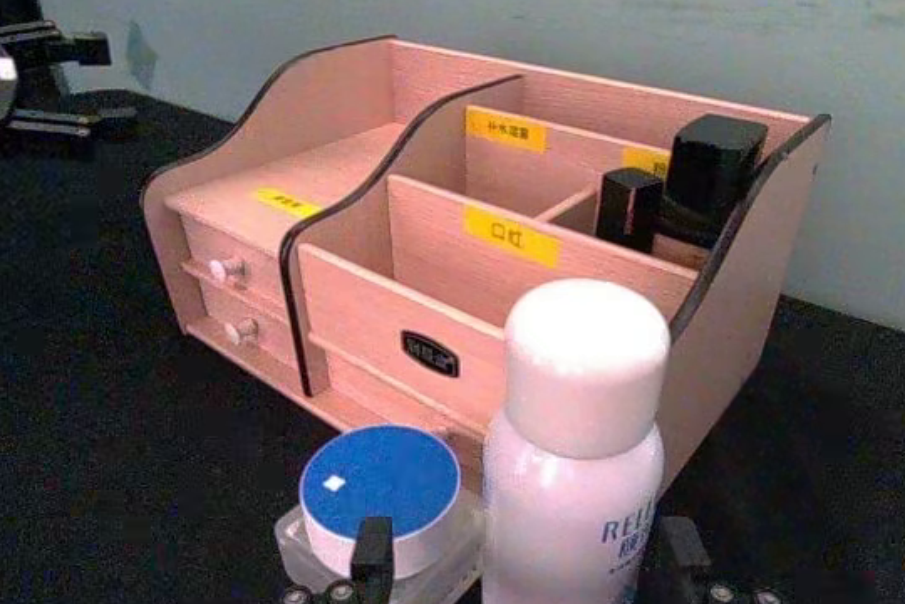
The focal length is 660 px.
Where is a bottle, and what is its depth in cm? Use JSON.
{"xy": [572, 445], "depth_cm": 14.0}
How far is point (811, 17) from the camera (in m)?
0.364
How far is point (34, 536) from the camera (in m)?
0.267
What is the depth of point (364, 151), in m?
0.407
